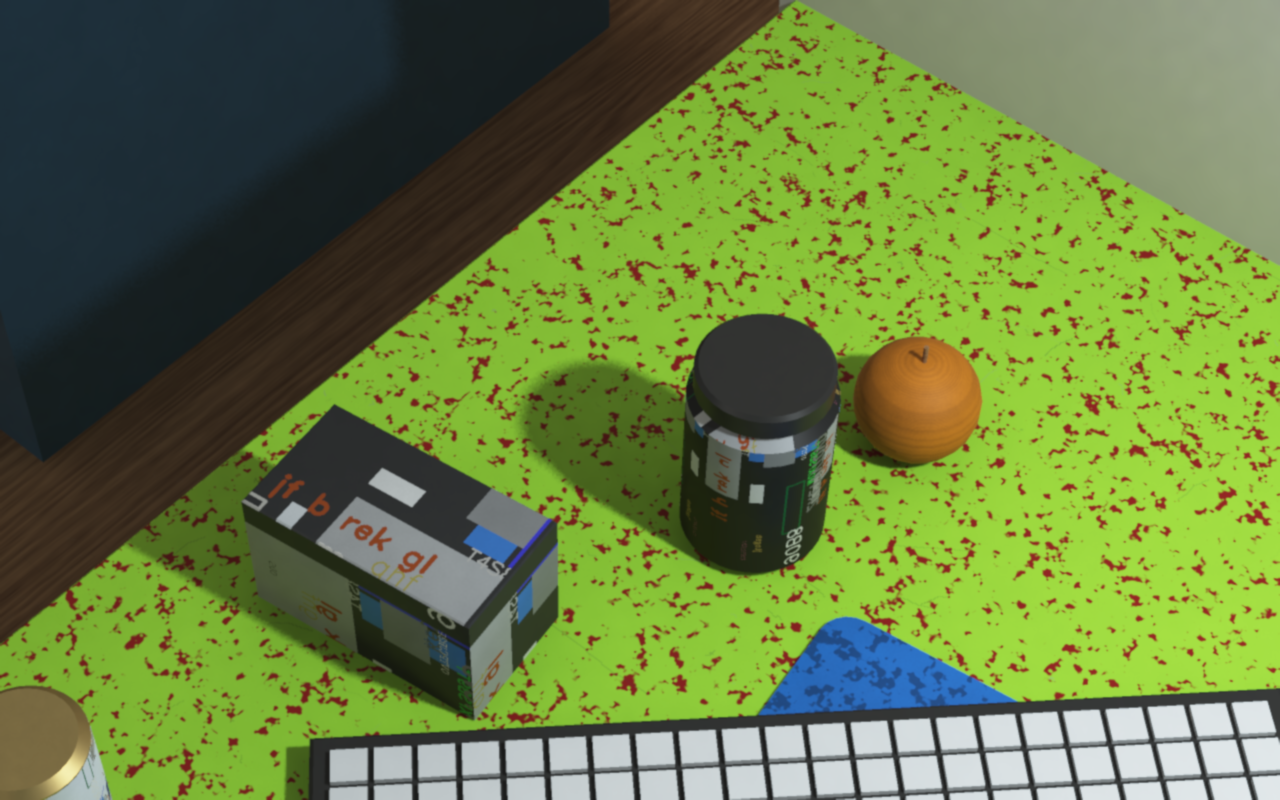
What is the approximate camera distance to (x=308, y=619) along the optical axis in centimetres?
107.8

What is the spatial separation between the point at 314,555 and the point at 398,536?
0.039m

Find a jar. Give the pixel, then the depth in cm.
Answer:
(758,442), 103.0 cm

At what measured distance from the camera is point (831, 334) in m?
1.204

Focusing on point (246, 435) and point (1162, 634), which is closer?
point (1162, 634)

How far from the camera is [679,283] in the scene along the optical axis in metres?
1.225

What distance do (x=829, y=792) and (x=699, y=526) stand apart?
14.8cm

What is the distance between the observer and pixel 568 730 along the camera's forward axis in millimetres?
1030

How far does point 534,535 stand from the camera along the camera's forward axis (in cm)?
102.6

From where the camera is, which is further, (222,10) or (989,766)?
(222,10)

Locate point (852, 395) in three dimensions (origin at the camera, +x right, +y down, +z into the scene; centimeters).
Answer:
(10.7, -0.2, 117.9)

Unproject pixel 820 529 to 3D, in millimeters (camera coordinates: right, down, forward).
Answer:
(85, 61, 1107)

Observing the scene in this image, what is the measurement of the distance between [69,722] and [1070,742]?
429mm

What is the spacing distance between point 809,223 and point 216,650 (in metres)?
0.397

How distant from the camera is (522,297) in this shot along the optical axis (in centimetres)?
121.7

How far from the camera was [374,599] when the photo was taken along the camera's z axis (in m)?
1.026

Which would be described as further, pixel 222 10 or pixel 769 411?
pixel 222 10

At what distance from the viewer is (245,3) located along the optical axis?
6.360ft
